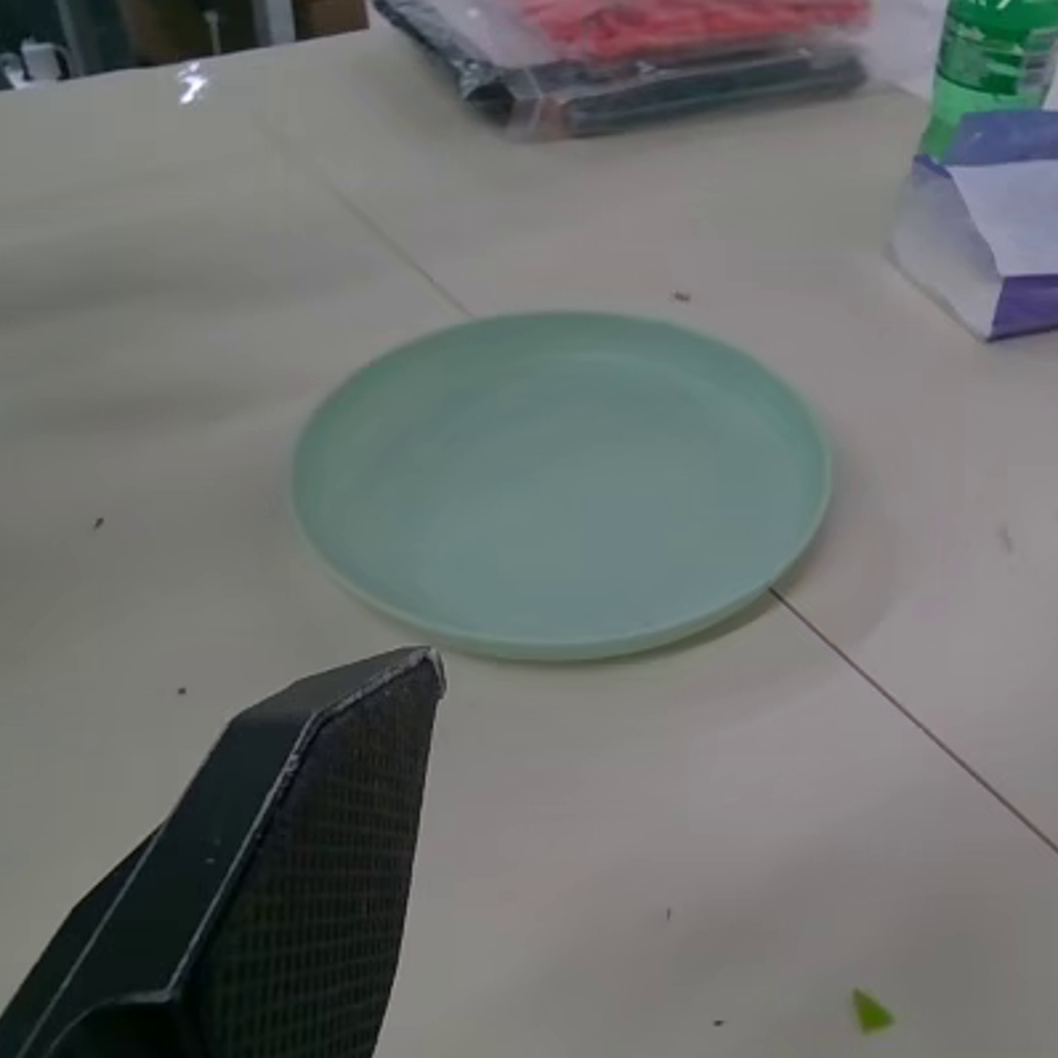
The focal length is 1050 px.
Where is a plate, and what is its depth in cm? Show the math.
Position in the image: (535, 477)
Edge pixels: (293, 486), (828, 486)
Size in the image = 828 - 293 = 535 px
Physical size ≈ 19.8 cm
Distance = focal length × physical size / size in the image = 1050 × 19.8 / 535 = 38.9 cm
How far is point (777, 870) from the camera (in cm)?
29.6
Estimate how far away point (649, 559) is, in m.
0.38
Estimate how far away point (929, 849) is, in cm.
30.3
